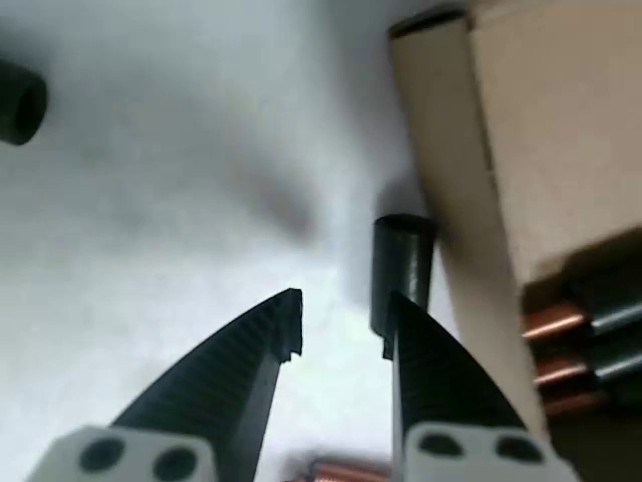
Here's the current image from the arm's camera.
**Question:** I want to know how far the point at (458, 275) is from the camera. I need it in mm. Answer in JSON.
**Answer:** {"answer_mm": 131}

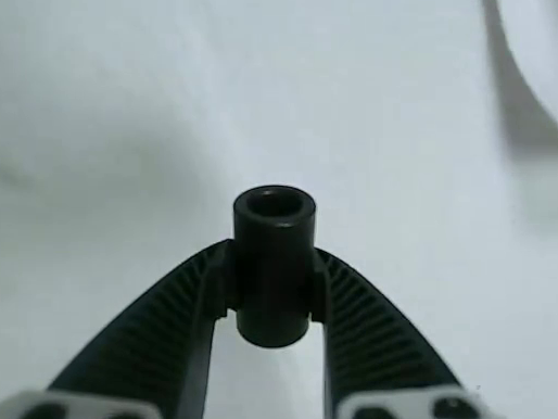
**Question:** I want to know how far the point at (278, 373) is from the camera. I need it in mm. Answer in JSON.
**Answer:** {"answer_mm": 200}

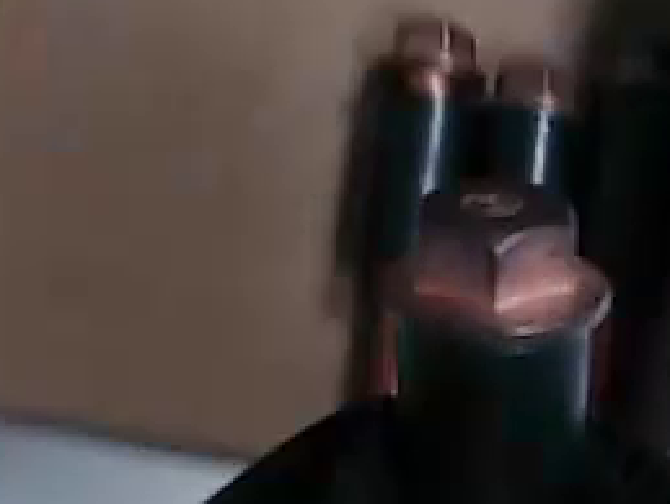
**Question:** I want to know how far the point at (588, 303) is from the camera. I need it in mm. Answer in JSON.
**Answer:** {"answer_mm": 114}

